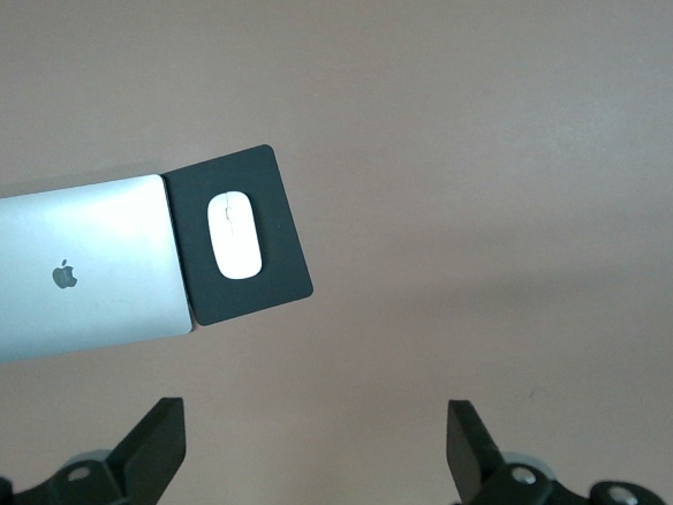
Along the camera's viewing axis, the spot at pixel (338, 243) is 59 cm out.
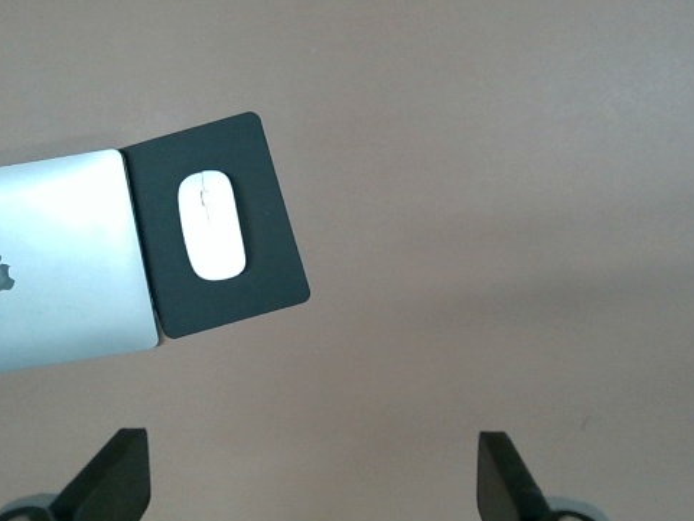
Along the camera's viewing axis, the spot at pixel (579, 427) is 63 cm out.
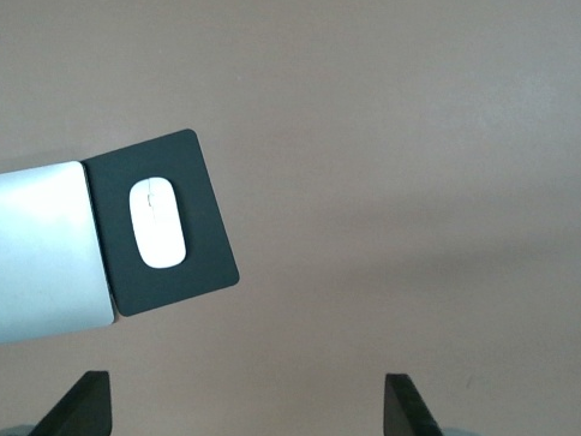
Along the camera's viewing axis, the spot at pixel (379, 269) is 61 cm out.
